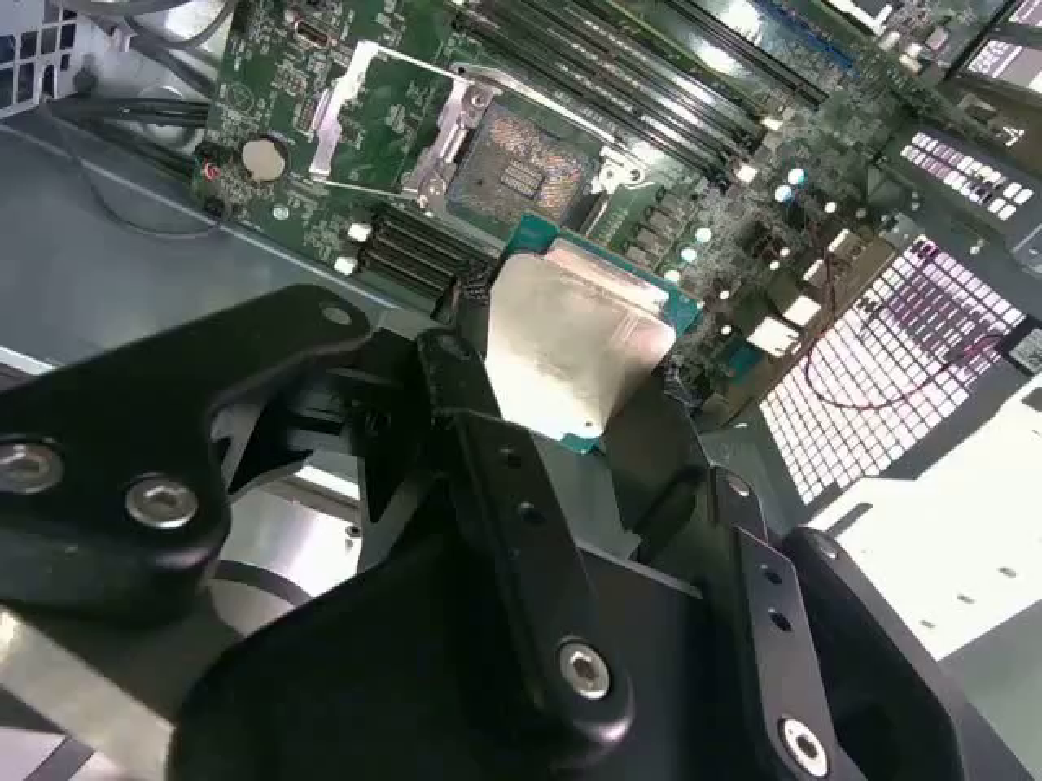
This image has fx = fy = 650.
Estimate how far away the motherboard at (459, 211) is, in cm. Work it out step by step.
True size ≈ 33.1 cm
Edges: (214, 211), (896, 211)
Apparent size = 896 − 214 = 682 px
Distance from the camera = focal length × true size ÷ apparent size = 650 × 33.1 ÷ 682 = 31.5 cm
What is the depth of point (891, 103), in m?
0.288
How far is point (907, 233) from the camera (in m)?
0.291
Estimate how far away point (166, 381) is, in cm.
7.6
